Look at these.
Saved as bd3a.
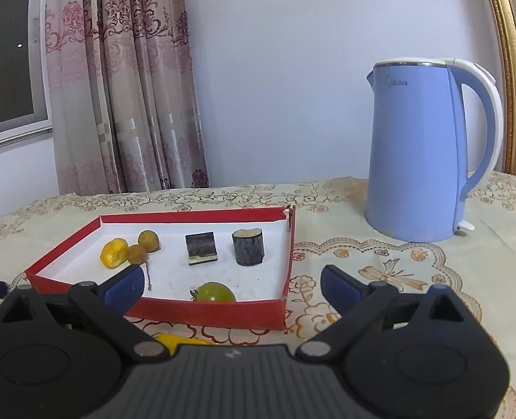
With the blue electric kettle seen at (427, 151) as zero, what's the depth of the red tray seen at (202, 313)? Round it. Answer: -3 in
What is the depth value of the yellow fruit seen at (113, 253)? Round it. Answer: 13 in
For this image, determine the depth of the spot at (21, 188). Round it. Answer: 32 in
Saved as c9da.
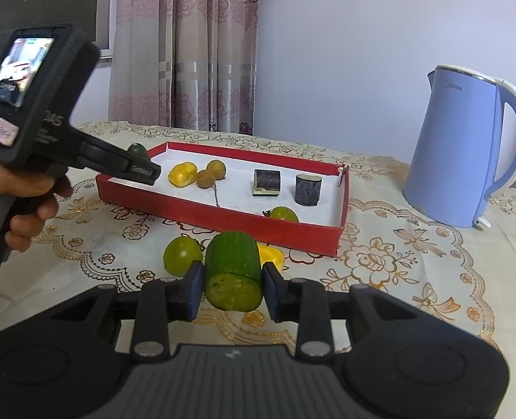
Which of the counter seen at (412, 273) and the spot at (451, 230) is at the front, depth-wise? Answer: The counter seen at (412, 273)
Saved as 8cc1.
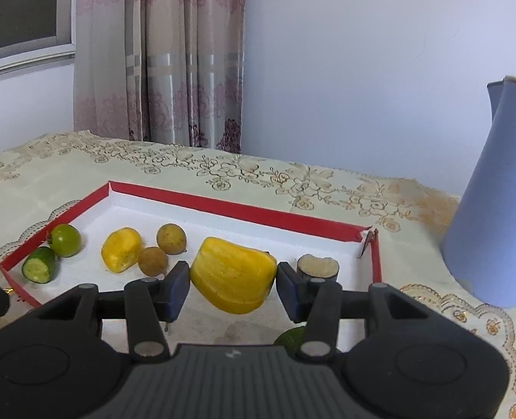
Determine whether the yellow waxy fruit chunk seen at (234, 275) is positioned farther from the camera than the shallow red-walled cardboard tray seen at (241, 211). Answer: No
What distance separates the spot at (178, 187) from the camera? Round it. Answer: 15 in
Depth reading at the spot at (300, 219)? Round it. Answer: 11 in
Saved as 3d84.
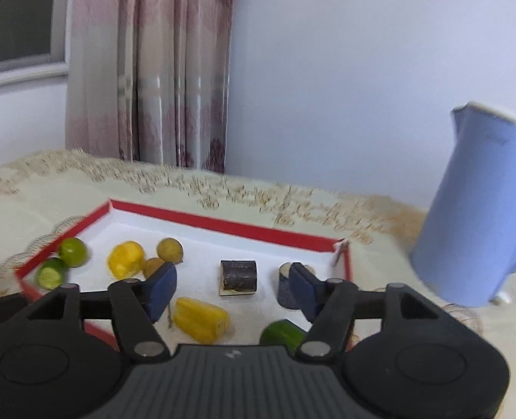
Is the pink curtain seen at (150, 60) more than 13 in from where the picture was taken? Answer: Yes
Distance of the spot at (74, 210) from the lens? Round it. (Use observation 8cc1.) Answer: 11 in
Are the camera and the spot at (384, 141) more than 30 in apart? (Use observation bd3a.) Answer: No
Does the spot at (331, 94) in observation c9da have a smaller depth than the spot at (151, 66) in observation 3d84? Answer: No
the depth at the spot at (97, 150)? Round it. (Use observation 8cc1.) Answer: 20 in
